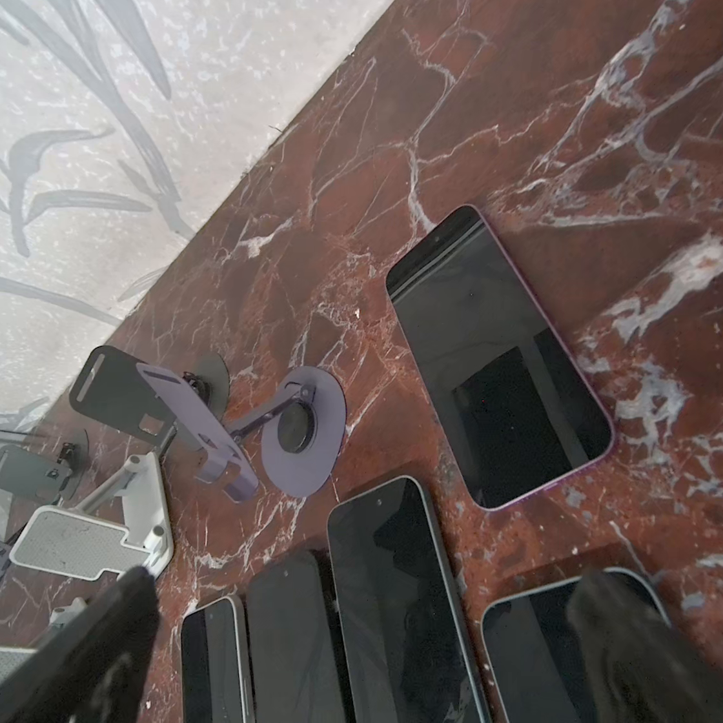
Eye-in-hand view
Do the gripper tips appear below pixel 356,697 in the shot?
No.
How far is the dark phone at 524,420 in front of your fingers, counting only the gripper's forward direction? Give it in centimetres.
10.3 cm.
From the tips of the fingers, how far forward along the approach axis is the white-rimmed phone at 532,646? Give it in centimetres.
4.4 cm.
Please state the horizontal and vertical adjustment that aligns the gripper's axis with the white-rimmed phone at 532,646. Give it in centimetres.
6.8 cm right, 9.4 cm down.
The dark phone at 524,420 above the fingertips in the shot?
Yes.
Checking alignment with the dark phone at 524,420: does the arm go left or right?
Right.
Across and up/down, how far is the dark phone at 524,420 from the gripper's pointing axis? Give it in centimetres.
7.4 cm right, 3.4 cm down.
